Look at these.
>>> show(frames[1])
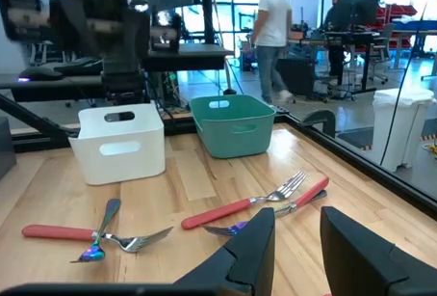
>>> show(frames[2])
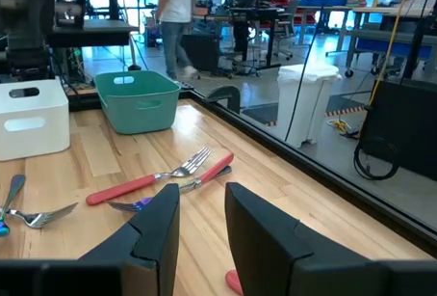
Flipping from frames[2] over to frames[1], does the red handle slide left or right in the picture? Right
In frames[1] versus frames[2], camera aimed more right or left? Left
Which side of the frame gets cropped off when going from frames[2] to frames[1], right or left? Right
